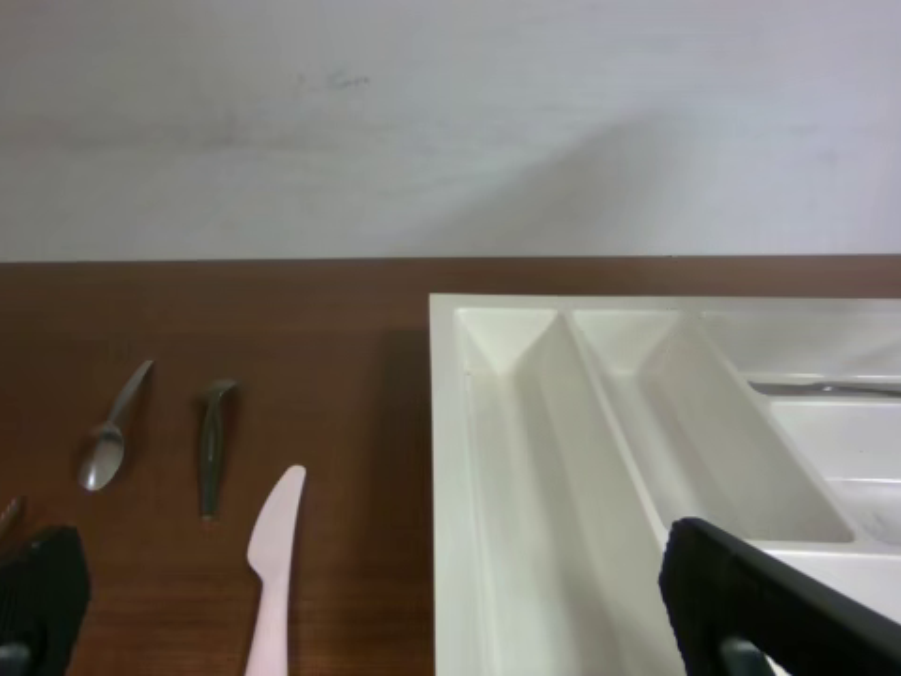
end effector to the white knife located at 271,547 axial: 15.7cm
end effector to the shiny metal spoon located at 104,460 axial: 21.6cm
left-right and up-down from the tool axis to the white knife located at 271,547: Left by 5.4cm / down by 15.6cm
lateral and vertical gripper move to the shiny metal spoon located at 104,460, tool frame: Left by 16.0cm / down by 14.8cm
